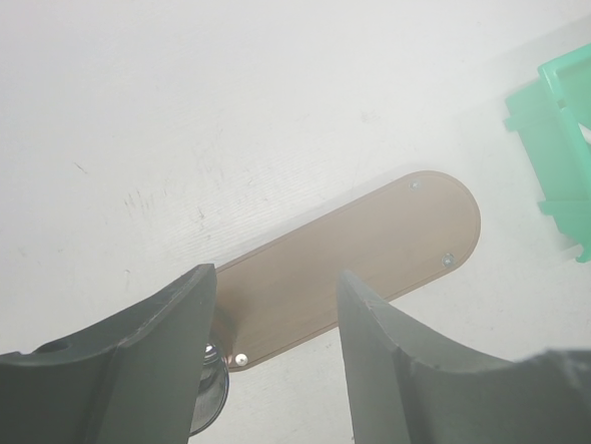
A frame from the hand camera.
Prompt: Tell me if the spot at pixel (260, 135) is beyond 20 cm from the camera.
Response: yes

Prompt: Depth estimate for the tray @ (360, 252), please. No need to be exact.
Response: 37 cm

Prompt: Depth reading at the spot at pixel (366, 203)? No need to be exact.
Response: 37 cm

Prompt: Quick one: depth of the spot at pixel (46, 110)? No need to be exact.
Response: 40 cm

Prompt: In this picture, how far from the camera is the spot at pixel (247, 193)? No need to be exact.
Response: 40 cm

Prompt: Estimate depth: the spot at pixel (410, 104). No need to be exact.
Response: 39 cm

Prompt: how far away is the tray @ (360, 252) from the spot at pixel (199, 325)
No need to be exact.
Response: 26 cm

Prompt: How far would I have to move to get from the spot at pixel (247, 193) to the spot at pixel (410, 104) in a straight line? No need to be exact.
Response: 18 cm

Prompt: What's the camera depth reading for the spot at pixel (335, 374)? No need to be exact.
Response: 40 cm

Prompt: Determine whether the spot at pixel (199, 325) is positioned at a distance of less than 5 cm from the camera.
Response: no

